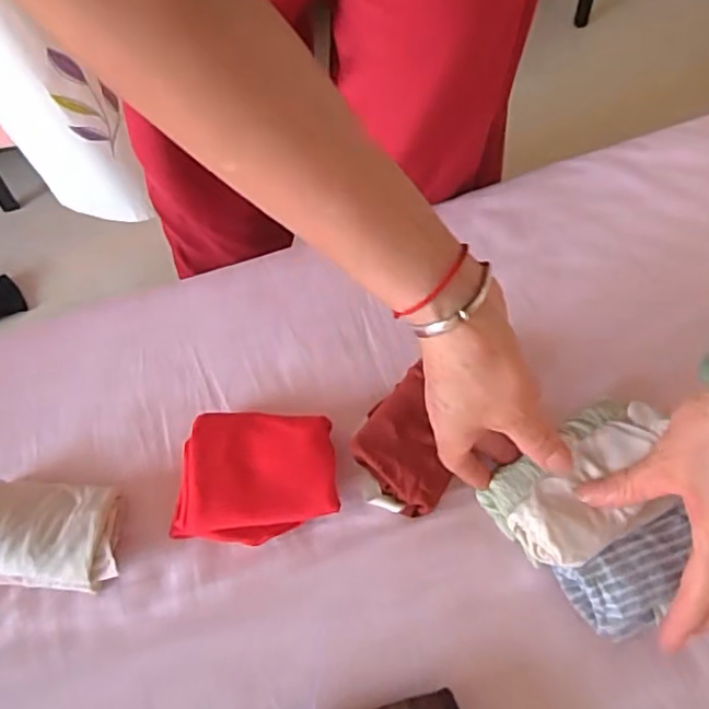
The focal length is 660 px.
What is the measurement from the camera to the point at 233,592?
400 millimetres

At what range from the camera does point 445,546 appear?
414 mm

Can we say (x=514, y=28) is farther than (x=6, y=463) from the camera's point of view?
Yes

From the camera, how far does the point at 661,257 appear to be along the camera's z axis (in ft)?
1.75

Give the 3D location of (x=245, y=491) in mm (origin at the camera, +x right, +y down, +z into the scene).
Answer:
(-67, 84, 404)

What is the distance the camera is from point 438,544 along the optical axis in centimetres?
41.5

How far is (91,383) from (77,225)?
0.81 m

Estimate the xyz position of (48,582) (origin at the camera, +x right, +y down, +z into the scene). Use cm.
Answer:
(-18.4, 13.7, 39.9)

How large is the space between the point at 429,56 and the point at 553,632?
40.1 centimetres

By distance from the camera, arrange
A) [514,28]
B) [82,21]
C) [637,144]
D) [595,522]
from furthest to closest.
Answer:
[637,144], [514,28], [595,522], [82,21]

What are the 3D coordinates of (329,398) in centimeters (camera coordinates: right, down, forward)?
(-1.8, 3.1, 46.8)

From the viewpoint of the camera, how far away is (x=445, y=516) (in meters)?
0.42

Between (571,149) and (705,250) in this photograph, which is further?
(571,149)

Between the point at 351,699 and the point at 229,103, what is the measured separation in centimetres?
31.5

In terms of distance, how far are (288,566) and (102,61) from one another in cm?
29.5

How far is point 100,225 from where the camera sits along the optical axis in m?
1.20

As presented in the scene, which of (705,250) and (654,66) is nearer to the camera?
(705,250)

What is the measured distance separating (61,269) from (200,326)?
2.494 feet

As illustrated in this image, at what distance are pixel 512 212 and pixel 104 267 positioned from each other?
2.740ft

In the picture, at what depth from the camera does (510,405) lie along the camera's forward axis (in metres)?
0.33

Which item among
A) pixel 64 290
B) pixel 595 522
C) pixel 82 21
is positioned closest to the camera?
pixel 82 21

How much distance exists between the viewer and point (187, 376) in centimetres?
48.4

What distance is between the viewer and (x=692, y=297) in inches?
19.83
